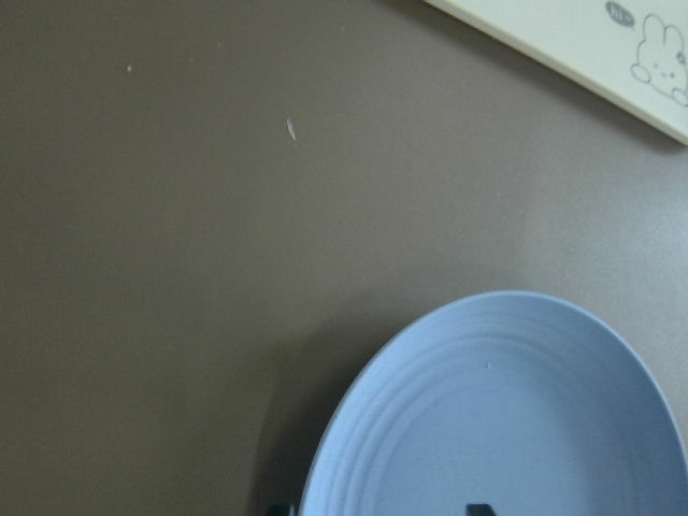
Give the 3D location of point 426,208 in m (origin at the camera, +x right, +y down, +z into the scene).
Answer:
(0.044, -0.029, 0.272)

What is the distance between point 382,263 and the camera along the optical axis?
256 millimetres

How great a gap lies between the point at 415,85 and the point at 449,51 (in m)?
0.036

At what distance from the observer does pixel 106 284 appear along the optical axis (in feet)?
0.682

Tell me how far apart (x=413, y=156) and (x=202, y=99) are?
4.45 inches

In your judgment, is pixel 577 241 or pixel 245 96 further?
pixel 577 241

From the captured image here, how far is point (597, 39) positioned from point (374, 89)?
0.599 feet

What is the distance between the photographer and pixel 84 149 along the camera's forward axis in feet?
0.701

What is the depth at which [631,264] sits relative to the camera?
322mm

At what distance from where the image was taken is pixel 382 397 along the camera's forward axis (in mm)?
226

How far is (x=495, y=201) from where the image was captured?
290 millimetres

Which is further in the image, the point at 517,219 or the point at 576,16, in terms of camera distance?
the point at 576,16

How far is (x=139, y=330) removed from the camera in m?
0.209

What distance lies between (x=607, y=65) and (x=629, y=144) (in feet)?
0.187

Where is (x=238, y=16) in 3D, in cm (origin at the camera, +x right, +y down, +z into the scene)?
(-5.3, -12.2, 25.0)

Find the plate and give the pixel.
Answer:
(515, 430)

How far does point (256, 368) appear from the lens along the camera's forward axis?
22.4cm
